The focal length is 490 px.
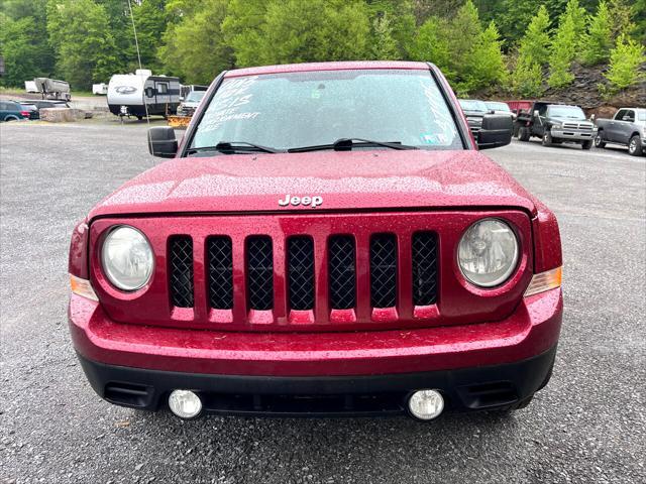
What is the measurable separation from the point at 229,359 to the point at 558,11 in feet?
204

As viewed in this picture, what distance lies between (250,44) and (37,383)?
37.8m

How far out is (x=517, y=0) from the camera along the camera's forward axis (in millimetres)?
57250

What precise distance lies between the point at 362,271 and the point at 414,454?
0.99 meters

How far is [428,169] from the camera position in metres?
2.13

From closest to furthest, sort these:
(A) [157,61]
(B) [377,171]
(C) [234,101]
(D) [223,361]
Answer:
(D) [223,361] < (B) [377,171] < (C) [234,101] < (A) [157,61]

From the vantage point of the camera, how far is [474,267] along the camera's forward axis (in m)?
1.81

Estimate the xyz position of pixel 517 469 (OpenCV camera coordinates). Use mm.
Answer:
(829, 971, 2096)

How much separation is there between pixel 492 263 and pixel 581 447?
109 cm

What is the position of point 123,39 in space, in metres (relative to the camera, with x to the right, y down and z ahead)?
(-31.65, -32.13, 78.00)

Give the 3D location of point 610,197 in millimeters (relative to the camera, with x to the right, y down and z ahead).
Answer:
(5256, -822, 8992)

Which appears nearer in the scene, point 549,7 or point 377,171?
point 377,171

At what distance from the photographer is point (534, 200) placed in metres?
2.05

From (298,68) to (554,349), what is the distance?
2.42 metres

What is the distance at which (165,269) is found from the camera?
1801 mm

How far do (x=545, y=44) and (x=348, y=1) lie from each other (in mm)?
18374

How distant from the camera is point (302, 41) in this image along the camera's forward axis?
106ft

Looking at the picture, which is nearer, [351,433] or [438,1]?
[351,433]

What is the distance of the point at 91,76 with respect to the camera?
7781 centimetres

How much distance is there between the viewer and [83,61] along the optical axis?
76.2 meters

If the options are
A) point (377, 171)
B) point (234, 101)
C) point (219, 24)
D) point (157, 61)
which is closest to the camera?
point (377, 171)

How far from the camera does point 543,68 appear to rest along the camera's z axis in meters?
42.5

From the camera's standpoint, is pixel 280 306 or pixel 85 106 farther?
pixel 85 106
